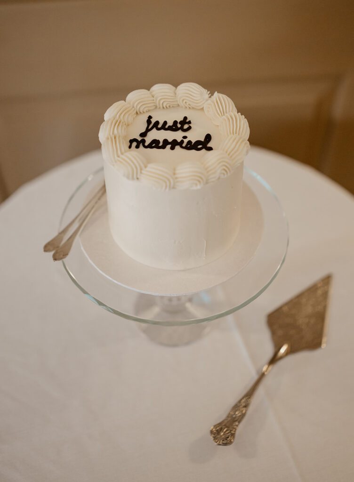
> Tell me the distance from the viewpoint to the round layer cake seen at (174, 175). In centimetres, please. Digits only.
61.6
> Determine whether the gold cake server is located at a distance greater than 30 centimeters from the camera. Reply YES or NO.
YES
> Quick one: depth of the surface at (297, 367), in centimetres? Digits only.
75.0
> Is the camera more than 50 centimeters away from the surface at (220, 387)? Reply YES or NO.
YES
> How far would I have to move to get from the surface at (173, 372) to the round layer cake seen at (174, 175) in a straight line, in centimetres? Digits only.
25.5
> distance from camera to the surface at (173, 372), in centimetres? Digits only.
75.5
